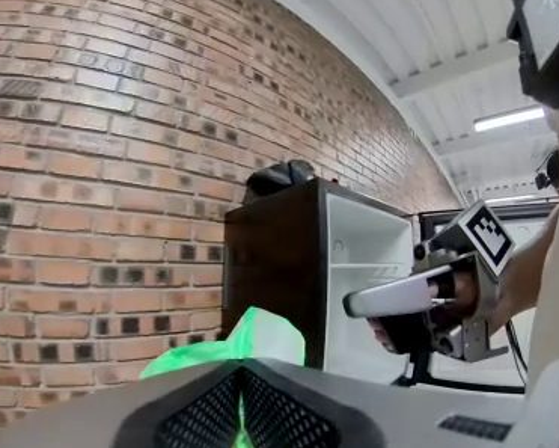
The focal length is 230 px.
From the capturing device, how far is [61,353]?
307 mm

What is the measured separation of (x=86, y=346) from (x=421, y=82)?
3.117m

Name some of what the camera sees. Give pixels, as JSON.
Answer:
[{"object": "green bottle", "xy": [255, 340]}]

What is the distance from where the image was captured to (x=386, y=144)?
1.770m

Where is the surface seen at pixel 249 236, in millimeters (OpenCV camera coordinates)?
(-67, 27, 514)

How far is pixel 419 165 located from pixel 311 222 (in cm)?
272.6

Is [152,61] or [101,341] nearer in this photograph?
[101,341]

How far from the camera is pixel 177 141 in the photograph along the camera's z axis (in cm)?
57.9

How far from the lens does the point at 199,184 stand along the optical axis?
61.3 cm

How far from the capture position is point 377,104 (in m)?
1.828

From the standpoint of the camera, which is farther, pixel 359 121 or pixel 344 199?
pixel 359 121

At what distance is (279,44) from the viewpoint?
100.2cm

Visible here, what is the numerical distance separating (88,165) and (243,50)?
76.7cm

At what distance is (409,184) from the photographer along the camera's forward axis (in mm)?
2037

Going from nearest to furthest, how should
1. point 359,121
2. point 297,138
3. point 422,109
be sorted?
point 297,138 → point 359,121 → point 422,109

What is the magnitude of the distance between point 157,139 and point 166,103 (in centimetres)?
12.6

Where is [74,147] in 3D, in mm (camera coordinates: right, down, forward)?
(-463, -194, 390)

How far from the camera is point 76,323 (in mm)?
345
